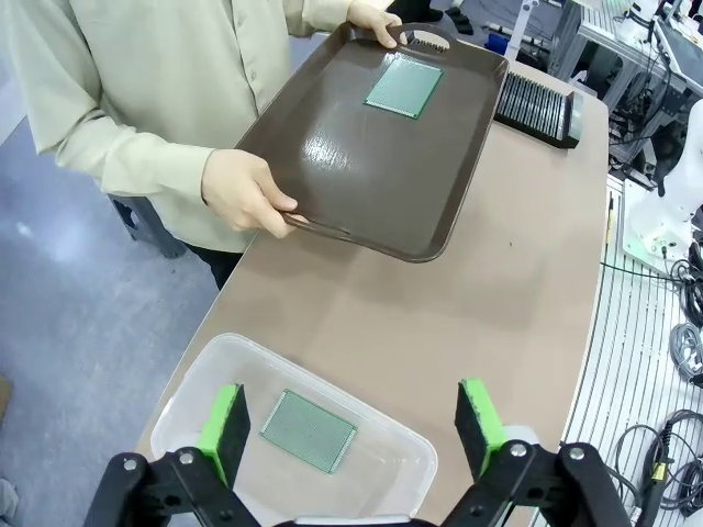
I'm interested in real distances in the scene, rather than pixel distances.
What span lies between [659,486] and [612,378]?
0.905 feet

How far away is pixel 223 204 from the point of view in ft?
1.32

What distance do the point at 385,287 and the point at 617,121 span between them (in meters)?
1.88

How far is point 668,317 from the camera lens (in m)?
0.75

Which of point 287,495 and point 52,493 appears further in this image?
point 52,493

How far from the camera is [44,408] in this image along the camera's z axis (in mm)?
1283

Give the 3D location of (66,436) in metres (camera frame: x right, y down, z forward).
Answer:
(-1.194, 0.701, 1.248)

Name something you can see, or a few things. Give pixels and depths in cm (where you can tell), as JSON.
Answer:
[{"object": "black slotted rack", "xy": [535, 103], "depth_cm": 79.0}, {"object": "clear box", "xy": [209, 379]}]

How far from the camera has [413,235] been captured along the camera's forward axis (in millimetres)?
431

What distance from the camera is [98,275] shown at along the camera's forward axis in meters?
1.55

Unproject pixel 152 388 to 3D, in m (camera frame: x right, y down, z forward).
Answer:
(-0.776, 0.463, 1.363)

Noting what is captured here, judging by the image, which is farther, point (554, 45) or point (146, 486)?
point (554, 45)

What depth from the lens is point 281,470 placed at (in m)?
0.51

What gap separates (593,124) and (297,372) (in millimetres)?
887

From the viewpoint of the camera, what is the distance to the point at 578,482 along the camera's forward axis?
0.283 feet

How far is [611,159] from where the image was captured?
171.4cm

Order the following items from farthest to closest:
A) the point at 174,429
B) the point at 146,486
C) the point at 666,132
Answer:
the point at 666,132
the point at 174,429
the point at 146,486

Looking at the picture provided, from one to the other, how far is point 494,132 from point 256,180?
58.4 centimetres
